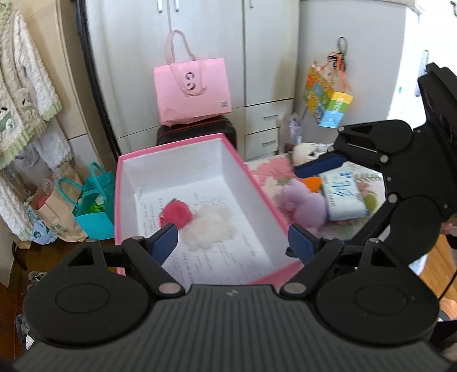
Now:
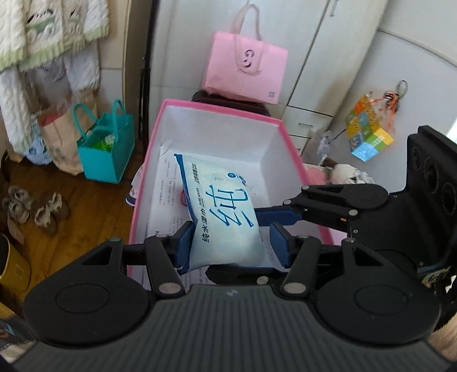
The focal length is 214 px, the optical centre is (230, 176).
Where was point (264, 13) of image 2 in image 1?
[188, 33]
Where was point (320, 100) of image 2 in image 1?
[274, 88]
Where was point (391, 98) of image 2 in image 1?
[336, 58]
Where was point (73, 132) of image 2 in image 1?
[66, 206]
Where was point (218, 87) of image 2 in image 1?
[174, 118]
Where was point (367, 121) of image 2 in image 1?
[322, 90]
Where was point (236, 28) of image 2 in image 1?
[169, 57]
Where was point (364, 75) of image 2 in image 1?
[305, 48]
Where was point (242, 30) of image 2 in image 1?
[176, 56]
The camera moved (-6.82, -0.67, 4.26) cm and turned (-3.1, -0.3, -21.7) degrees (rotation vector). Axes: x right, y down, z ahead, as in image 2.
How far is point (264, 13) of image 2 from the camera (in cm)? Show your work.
In image 1: (188, 33)
Lens distortion: too large to triangulate
Depth by eye ≈ 69.0 cm
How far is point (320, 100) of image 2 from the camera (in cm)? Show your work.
In image 1: (274, 88)
Lens distortion: too large to triangulate
Depth by eye ≈ 105.3 cm
